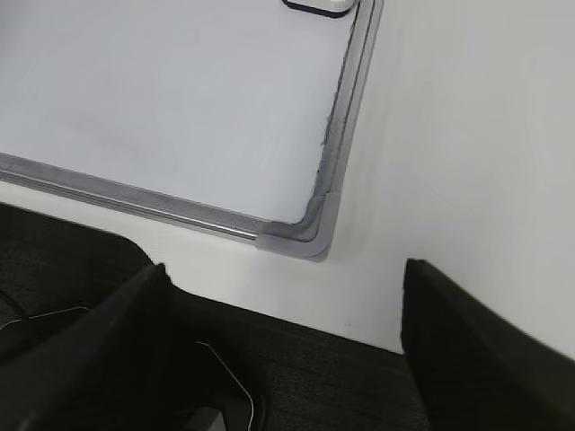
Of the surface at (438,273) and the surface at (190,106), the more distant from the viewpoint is the surface at (190,106).
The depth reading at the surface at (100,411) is 77mm.
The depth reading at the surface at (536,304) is 287mm.
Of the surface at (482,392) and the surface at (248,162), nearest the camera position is the surface at (482,392).
